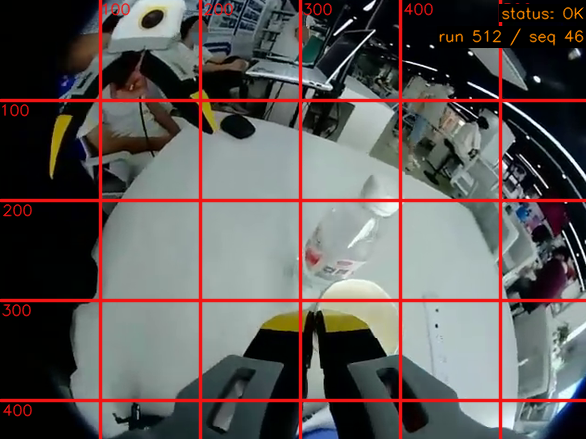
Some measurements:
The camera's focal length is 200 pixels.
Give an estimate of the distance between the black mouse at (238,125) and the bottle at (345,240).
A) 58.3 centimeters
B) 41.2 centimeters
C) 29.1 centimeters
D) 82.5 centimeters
B
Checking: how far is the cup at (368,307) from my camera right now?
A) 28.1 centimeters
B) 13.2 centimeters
B
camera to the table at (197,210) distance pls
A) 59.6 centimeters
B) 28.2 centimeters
B
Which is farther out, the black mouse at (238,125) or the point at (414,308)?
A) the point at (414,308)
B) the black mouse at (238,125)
B
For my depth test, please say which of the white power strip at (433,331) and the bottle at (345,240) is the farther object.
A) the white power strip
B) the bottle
A
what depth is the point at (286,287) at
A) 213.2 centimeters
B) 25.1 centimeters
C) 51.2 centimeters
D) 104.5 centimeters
B
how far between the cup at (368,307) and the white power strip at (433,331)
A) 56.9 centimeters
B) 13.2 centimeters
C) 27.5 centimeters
C
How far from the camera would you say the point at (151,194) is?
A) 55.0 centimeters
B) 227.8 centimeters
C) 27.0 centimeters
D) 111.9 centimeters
C
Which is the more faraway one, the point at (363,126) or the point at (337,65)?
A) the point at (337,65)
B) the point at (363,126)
B
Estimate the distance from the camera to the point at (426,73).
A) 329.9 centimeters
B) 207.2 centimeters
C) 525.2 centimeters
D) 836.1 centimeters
A
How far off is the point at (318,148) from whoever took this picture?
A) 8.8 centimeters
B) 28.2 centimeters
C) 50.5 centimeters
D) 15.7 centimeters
C
